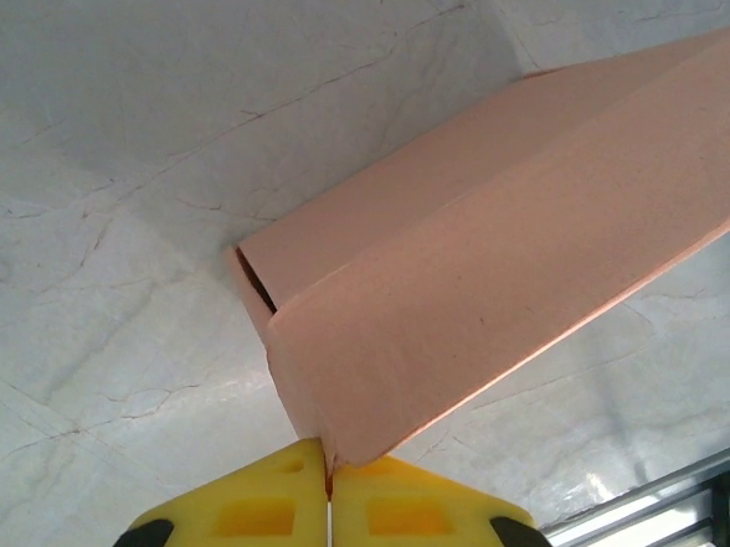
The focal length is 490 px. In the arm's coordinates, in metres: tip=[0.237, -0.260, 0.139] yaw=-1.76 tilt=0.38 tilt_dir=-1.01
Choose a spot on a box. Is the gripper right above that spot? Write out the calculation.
Box: at (420, 280)
Going straight down, the gripper lands at: (246, 313)
Offset right in the picture ~ 0.023 m
Offset up in the picture ~ 0.034 m
Picture right, in the arm's axes = (cos(yaw), sin(yaw)) = (cos(-1.76), sin(-1.76)) = (-0.188, -0.982)
Picture up, in the arm's axes = (-sin(yaw), cos(yaw)) = (0.982, -0.188)
Move = offset right * picture right + offset up * picture up = 0.023 * (-0.188, -0.982) + 0.034 * (0.982, -0.188) = (0.029, -0.029) m
Goal = tip + move = (0.237, -0.260) + (0.029, -0.029) = (0.266, -0.289) m
Distance to move = sqrt(0.029**2 + (-0.029)**2) = 0.041 m
Lined up (within 0.02 m)? 0.041 >= 0.02, so no
